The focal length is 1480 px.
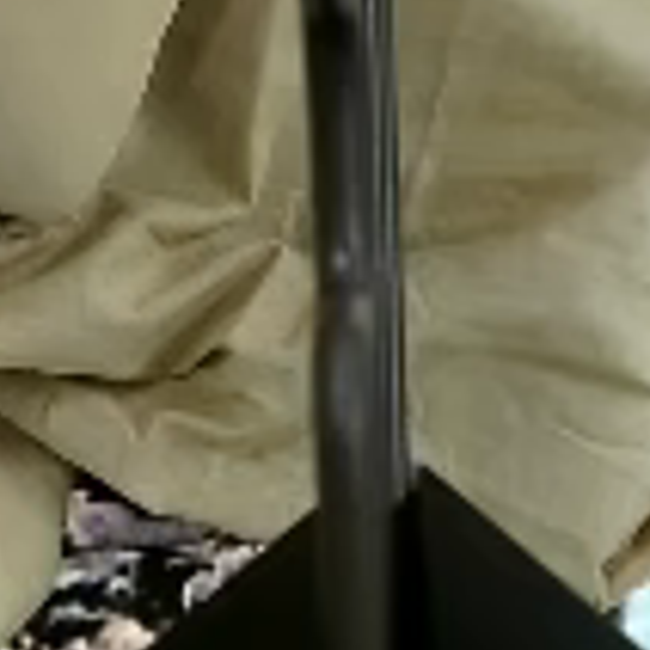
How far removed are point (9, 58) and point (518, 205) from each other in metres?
0.080

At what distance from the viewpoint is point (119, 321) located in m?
0.210

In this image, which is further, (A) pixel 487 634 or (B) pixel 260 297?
(B) pixel 260 297

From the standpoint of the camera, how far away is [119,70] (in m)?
0.204

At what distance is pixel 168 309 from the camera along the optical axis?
21.2cm

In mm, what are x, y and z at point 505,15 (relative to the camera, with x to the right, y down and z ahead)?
(27, -47, 222)

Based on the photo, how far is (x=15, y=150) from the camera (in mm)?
195

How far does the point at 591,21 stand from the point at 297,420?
7.7 centimetres

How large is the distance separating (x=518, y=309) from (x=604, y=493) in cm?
3.1

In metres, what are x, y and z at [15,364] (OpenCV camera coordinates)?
(-0.043, 0.006, 0.207)

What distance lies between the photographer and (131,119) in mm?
208

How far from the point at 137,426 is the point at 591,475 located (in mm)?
68

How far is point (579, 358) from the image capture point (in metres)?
0.220

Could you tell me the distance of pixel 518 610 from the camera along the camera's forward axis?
82 millimetres

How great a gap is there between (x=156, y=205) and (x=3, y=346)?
0.100 feet

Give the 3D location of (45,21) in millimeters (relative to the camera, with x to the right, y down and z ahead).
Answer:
(-36, -40, 192)

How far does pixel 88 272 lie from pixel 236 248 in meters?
0.022

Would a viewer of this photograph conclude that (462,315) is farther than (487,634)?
Yes

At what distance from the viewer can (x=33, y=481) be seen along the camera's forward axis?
0.770ft

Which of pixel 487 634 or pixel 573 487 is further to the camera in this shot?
pixel 573 487

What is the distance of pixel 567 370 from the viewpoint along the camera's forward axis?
8.68 inches
